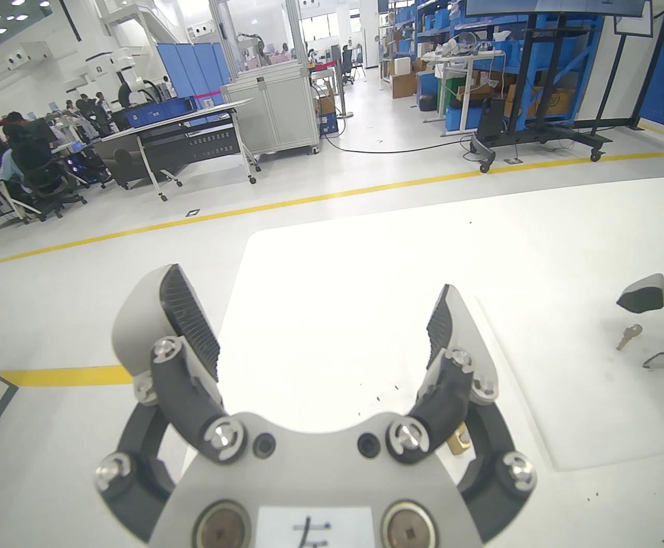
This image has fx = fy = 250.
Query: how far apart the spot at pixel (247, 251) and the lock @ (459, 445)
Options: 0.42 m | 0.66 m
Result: 0.42 m
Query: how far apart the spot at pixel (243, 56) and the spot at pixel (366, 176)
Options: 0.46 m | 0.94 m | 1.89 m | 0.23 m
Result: 1.89 m
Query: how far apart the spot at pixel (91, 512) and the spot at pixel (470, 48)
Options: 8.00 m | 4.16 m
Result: 4.16 m
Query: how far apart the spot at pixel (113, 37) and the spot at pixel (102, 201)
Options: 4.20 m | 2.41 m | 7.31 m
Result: 4.20 m
